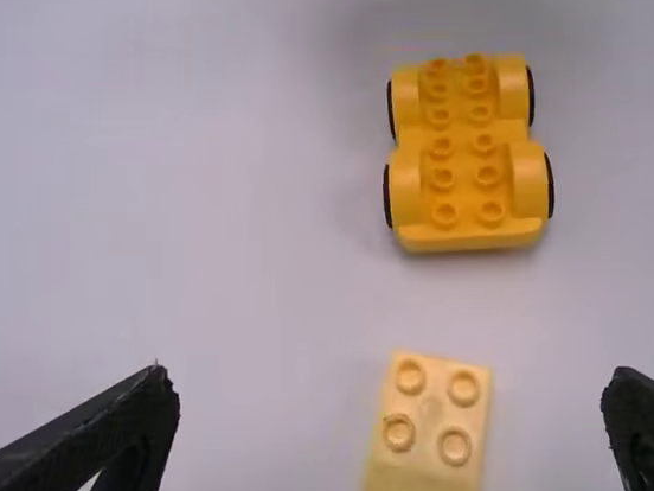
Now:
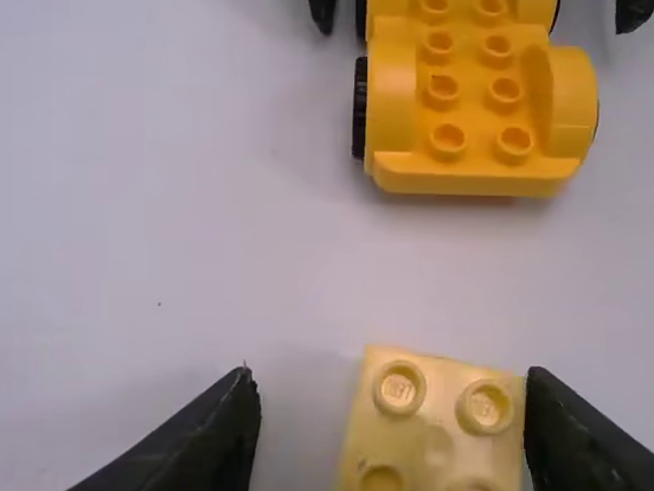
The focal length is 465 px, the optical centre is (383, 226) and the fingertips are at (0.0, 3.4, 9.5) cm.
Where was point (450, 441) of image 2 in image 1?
[441, 407]
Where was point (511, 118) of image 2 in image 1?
[492, 193]
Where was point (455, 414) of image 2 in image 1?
[444, 390]
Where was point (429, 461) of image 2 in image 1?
[428, 417]
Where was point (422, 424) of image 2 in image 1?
[424, 396]
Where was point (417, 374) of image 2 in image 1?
[420, 366]
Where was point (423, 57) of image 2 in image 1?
[430, 156]
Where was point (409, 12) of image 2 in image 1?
[422, 123]
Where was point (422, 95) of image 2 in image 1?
[428, 185]
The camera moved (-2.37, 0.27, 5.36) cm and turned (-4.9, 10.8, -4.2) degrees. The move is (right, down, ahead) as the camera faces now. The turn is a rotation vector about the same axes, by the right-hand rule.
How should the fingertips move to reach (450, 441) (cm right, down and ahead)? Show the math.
In image 1: (441, 407)
Lens distortion: small
Without the rotation = (441, 407) rotated by (4.9, -10.8, 4.2) degrees = (341, 362)
Disparity in x = 341 − 450 = -109 px
Pixels from centre = 341 − 383 = -42 px
Depth = (focal length × move right − pixels from centre × move ahead) ÷ disparity = (465 × (-2.37) − (-42) × 5.36) ÷ (-109) = (-1102.05 − (-225.12)) ÷ (-109) = -876.93 ÷ (-109) = 8.0 cm
Right of the camera = (x − centre x) × depth ÷ focal length = (450 − 383) × 8.0 ÷ 465 = 1.2 cm
Down from the camera = (y − centre y) × depth ÷ focal length = (441 − 226) × 8.0 ÷ 465 = 3.7 cm
Offset = (right, down, depth) − fingertips = (1.2, 3.7, 8.0) − (0.0, 3.4, 9.5) = (1.2, 0.3, -1.5) cm
Between the fingers? yes
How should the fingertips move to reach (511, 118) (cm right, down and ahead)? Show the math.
In image 1: (492, 193)
Lens distortion: small
Without the rotation = (492, 193) rotated by (4.9, -10.8, 4.2) degrees = (407, 159)
Disparity in x = 407 − 511 = -104 px
Pixels from centre = 407 − 383 = 24 px
Depth = (focal length × move right − pixels from centre × move ahead) ÷ disparity = (465 × (-2.37) − 24 × 5.36) ÷ (-104) = (-1102.05 − 128.64) ÷ (-104) = -1230.69 ÷ (-104) = 11.8 cm
Right of the camera = (x − centre x) × depth ÷ focal length = (511 − 383) × 11.8 ÷ 465 = 3.2 cm
Down from the camera = (y − centre y) × depth ÷ focal length = (118 − 226) × 11.8 ÷ 465 = -2.7 cm
Offset = (right, down, depth) − fingertips = (3.2, -2.7, 11.8) − (0.0, 3.4, 9.5) = (3.2, -6.1, 2.3) cm
Between the fingers? no
